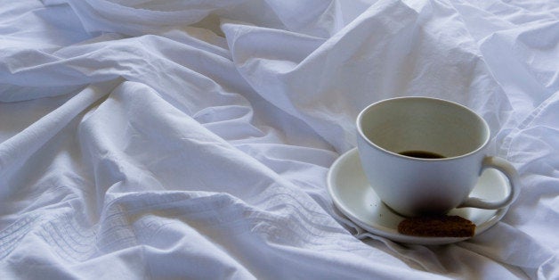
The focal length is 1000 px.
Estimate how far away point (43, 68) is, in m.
0.888
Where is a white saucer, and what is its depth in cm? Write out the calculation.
Location: (386, 220)
Endpoints: (331, 195), (506, 211)
Span in pixels = √((506 - 331)² + (211 - 195)²) = 176 px
Physical span ≈ 14.1 cm
Distance from the camera = focal length · physical span / span in pixels = 1000 · 14.1 / 176 = 80.1 cm
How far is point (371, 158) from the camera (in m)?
0.766
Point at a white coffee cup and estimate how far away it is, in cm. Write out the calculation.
Location: (423, 172)
Endpoints: (357, 127), (517, 190)
Span in pixels = √((517 - 357)² + (190 - 127)²) = 172 px
Physical span ≈ 13.3 cm
Distance from the camera = focal length · physical span / span in pixels = 1000 · 13.3 / 172 = 77.3 cm
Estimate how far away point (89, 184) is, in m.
0.798
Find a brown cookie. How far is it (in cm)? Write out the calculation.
Location: (437, 226)
Endpoints: (398, 226), (474, 227)
Span in pixels = √((474 - 398)² + (227 - 226)²) = 76 px
Physical span ≈ 5.7 cm
Distance from the camera = focal length · physical span / span in pixels = 1000 · 5.7 / 76 = 75.0 cm
